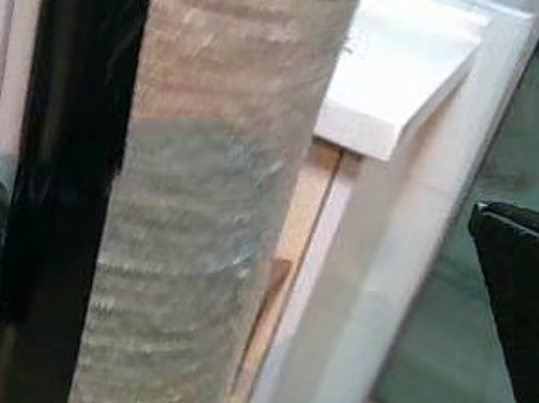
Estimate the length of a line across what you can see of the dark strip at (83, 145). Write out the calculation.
True size ≈ 1.2 cm
Opposite edges: (23, 136), (122, 152)
Size in pixels = √((122 - 23)² + (152 - 136)²) = 100 px
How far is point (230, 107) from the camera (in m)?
0.09
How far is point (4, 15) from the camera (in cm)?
8.9
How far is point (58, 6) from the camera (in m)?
0.08
